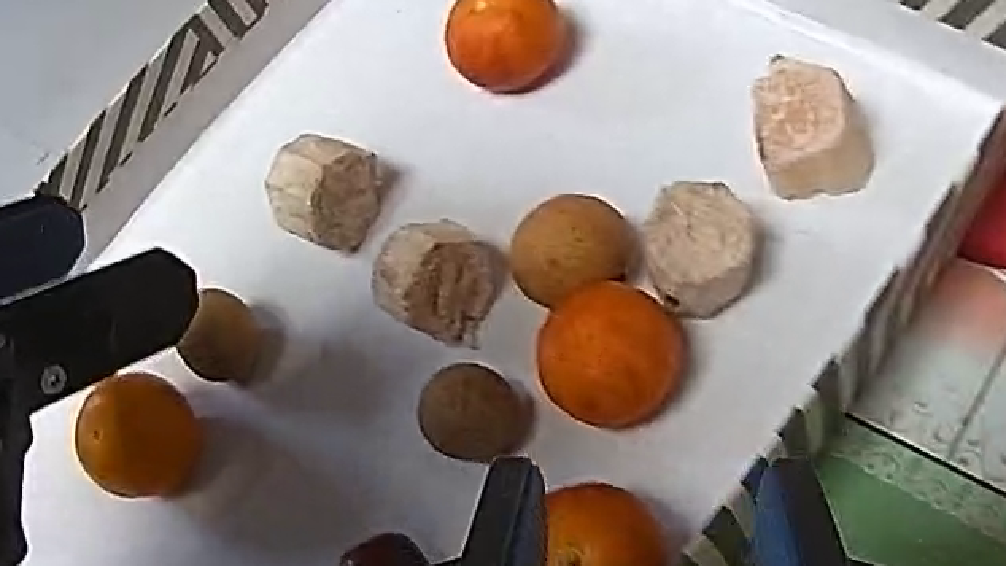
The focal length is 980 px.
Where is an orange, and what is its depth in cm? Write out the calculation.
Pixel: (612, 358)
Edges: (541, 332), (680, 378)
Apparent size = sqrt((680 - 541)^2 + (378 - 332)^2) = 146 px
Physical size: about 3.1 cm
Distance = focal length * physical size / apparent size = 980 * 3.1 / 146 = 20.8 cm
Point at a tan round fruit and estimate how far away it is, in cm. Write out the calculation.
Pixel: (577, 242)
Edges: (510, 269), (626, 221)
Apparent size = sqrt((626 - 510)^2 + (269 - 221)^2) = 126 px
Physical size: about 2.9 cm
Distance = focal length * physical size / apparent size = 980 * 2.9 / 126 = 22.6 cm
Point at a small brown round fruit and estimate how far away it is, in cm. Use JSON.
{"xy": [224, 344], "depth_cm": 24.3}
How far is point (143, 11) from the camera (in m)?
1.987
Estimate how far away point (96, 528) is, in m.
0.239
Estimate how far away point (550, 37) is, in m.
0.265
